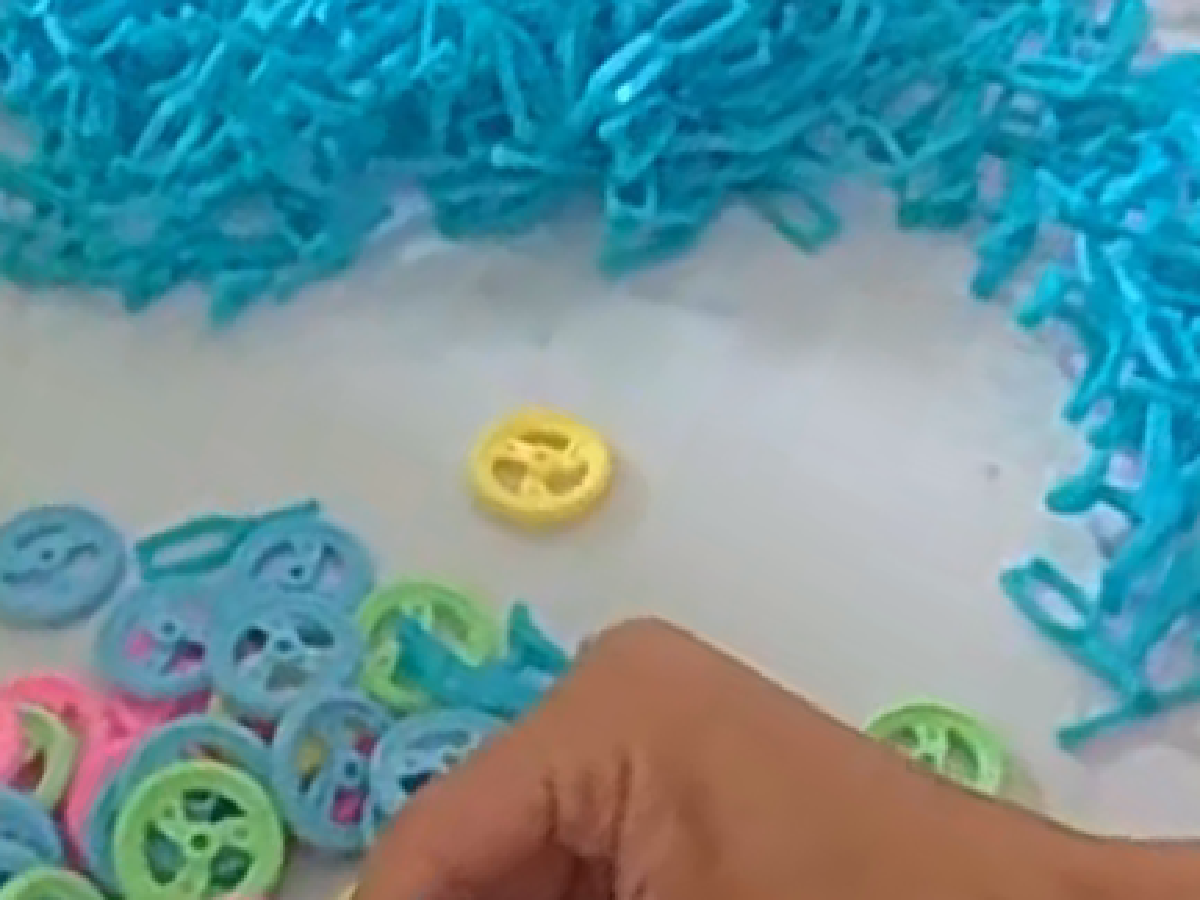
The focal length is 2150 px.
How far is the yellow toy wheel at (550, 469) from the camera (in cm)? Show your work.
Edges: (466, 469), (616, 468)
Physical size ~ 3.2 cm
Size in the image = sqrt((616 - 466)**2 + (469 - 468)**2) = 150 px
Depth = focal length * physical size / size in the image = 2150 * 3.2 / 150 = 45.9 cm
